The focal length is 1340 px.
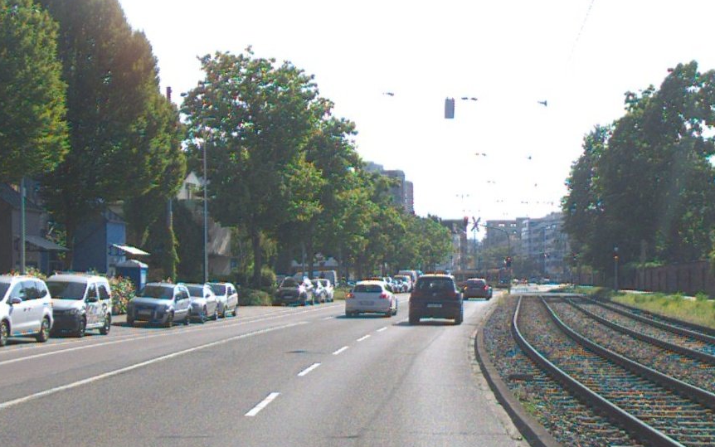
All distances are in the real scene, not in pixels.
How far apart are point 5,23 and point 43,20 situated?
1.29 meters

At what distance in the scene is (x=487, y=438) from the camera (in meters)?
12.7

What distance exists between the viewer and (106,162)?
57789mm

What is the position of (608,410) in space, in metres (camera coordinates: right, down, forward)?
(2.84, 2.02, 15.02)

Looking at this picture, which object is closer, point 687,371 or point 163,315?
point 687,371

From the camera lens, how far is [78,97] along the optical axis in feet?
176

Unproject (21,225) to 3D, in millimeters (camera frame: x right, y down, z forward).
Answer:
(-11355, 98, 45490)

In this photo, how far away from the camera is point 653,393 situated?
1840 centimetres

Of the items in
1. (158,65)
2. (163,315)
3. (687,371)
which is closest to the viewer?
(687,371)

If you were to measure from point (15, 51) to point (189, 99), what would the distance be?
35.6 m

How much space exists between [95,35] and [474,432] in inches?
1764

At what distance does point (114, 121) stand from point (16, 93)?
9.90 meters

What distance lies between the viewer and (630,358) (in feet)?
84.7

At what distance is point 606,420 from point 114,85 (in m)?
42.4

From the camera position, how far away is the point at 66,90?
46.5m

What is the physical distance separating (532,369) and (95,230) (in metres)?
41.5

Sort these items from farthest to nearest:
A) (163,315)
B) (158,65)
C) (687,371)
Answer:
(158,65), (163,315), (687,371)

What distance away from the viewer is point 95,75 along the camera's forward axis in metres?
54.0

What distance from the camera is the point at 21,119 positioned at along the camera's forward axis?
44.1m

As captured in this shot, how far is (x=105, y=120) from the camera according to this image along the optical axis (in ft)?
178

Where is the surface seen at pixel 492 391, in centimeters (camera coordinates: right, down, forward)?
(182, 217, 1800)

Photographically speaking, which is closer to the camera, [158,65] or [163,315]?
[163,315]
